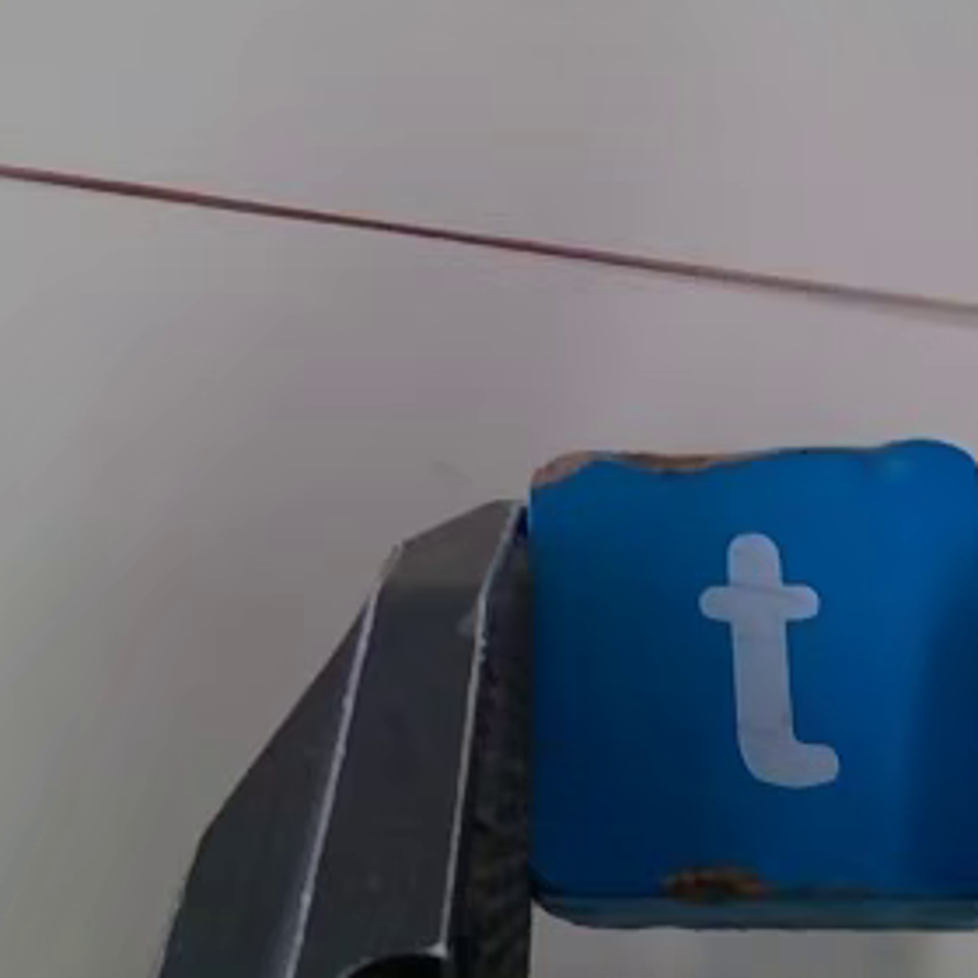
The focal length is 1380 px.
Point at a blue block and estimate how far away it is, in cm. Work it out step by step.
Location: (773, 644)
Opposite edges: (778, 457), (783, 925)
Apparent span = sqrt((783 - 778)**2 + (925 - 457)**2) = 468 px
Physical span ~ 3.2 cm
Depth = focal length * physical span / apparent span = 1380 * 3.2 / 468 = 9.4 cm
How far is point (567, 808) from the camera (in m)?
0.088
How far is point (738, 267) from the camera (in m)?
0.162
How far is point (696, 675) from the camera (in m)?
0.092
